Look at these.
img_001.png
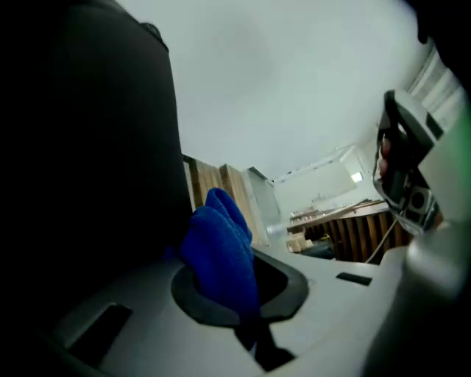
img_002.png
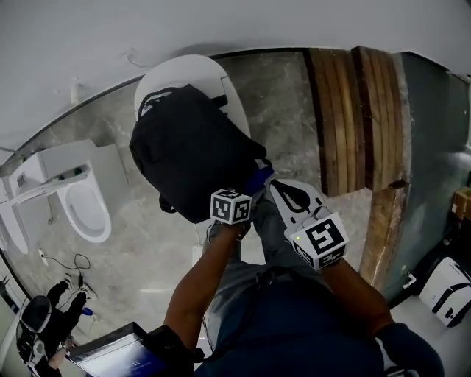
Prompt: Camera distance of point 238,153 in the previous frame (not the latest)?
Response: I'd estimate 1.05 m.

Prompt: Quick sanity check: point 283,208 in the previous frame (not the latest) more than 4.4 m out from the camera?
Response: no

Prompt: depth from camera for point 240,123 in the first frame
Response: I'd say 0.71 m.

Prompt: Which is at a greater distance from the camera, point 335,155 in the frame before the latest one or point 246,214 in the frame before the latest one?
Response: It's point 335,155 in the frame before the latest one.

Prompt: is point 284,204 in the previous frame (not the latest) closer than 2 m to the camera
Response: no

